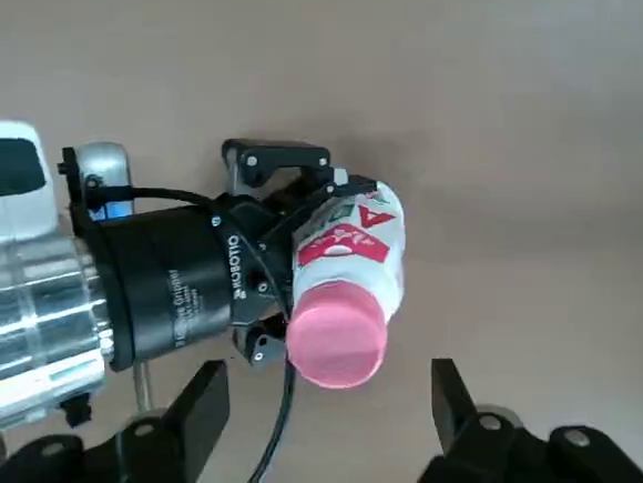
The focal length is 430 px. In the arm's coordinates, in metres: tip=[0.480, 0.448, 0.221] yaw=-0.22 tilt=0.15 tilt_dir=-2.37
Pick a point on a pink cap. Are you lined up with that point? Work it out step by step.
Pink cap: pixel (337, 338)
Where the gripper would land: (337, 349)
Gap right in the picture ≈ 0.001 m
Gap up in the picture ≈ 0.004 m
Picture right, in the arm's axes = (cos(yaw), sin(yaw)) = (cos(-0.22), sin(-0.22)) = (0.976, -0.218)
Picture up, in the arm's axes = (-sin(yaw), cos(yaw)) = (0.218, 0.976)
Move = gap right × picture right + gap up × picture up = 0.001 × (0.976, -0.218) + 0.004 × (0.218, 0.976) = (0.002, 0.004) m
Target = tip + move = (0.480, 0.448) + (0.002, 0.004) = (0.482, 0.452) m
Length of the move = √(0.002² + 0.004²) = 0.004 m
Lined up (within 0.02 m)? 0.004 < 0.02, so yes
